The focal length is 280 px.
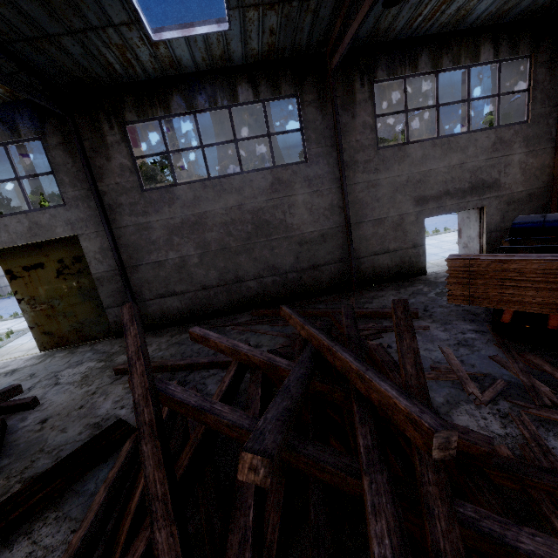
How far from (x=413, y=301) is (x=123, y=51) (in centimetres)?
1059

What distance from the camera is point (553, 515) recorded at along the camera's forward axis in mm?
2939

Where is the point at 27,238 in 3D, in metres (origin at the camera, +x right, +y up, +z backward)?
(-8.23, 1.33, -9.12)

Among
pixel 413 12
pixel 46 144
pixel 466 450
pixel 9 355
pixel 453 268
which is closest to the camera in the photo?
pixel 466 450

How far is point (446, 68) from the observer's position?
9164 mm

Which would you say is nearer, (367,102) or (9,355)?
(367,102)

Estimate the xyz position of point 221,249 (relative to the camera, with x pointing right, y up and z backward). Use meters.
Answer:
(-2.04, 1.03, -9.84)

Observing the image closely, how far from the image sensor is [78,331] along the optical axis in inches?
404

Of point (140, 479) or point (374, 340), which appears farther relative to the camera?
point (374, 340)

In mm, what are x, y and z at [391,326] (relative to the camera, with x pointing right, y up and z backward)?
(2966, -1248, -7328)

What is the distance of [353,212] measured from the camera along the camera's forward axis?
32.7 feet

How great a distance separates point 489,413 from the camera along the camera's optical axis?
4363mm

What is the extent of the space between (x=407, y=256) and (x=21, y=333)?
17.4 metres

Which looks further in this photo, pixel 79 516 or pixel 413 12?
pixel 413 12

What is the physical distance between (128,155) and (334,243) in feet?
24.2

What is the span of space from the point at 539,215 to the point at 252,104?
8313 millimetres

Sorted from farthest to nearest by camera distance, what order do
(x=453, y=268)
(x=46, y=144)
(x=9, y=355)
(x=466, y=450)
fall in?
(x=9, y=355) > (x=46, y=144) > (x=453, y=268) > (x=466, y=450)

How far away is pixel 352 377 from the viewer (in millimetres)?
3436

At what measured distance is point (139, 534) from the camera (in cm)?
282

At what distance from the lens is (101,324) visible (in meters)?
10.3

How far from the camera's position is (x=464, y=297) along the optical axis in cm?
557

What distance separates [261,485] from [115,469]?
126 inches

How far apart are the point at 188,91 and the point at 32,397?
9.39 metres
